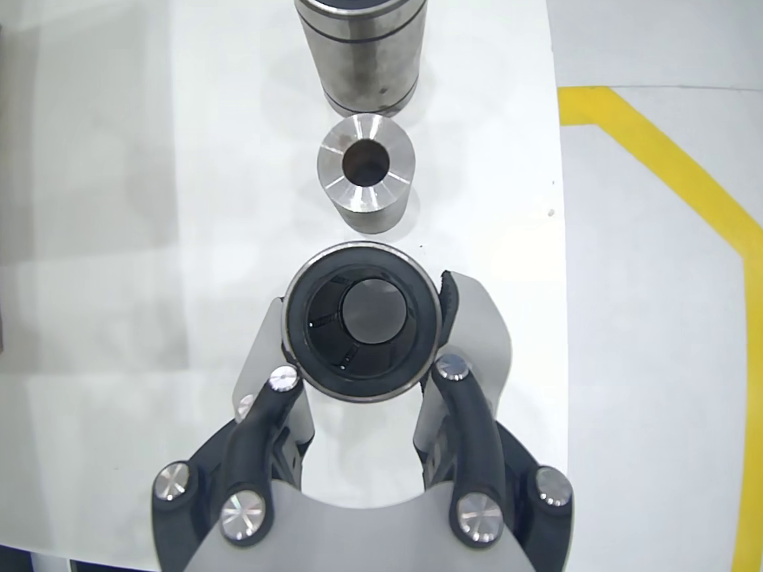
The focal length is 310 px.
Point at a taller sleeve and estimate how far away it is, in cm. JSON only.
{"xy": [358, 51], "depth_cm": 11.5}
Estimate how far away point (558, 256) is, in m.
0.16
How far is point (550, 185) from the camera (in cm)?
15.9
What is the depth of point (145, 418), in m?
0.18
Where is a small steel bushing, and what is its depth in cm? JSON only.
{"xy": [366, 169], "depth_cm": 12.0}
